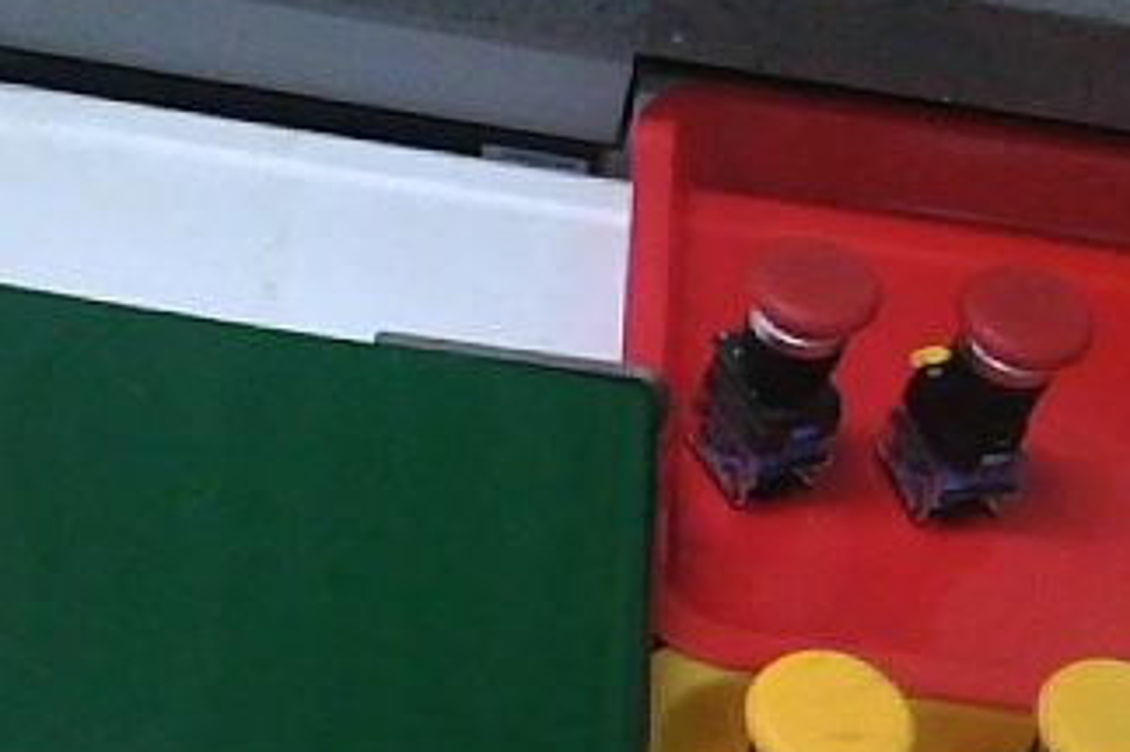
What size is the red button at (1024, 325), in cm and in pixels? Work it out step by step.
Actual span ≈ 3.5 cm
Edges: (963, 325), (1093, 325)
Span in pixels = 1093 − 963 = 130 px
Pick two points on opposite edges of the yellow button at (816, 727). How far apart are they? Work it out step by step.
Actual span ≈ 3.6 cm
Edges: (746, 727), (911, 727)
Span in pixels = 911 − 746 = 165 px
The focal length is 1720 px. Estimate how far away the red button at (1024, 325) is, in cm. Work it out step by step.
Depth = focal length × actual span / span in pixels = 1720 × 3.5 / 130 = 46.3 cm
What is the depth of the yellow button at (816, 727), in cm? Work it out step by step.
Depth = focal length × actual span / span in pixels = 1720 × 3.6 / 165 = 37.5 cm
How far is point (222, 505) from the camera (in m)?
0.413
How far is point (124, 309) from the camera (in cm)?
45.0
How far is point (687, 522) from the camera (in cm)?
51.1
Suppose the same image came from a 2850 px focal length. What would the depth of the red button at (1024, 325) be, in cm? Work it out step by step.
Depth = focal length × actual span / span in pixels = 2850 × 3.5 / 130 = 76.7 cm
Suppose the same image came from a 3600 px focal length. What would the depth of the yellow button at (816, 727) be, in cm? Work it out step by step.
Depth = focal length × actual span / span in pixels = 3600 × 3.6 / 165 = 78.5 cm
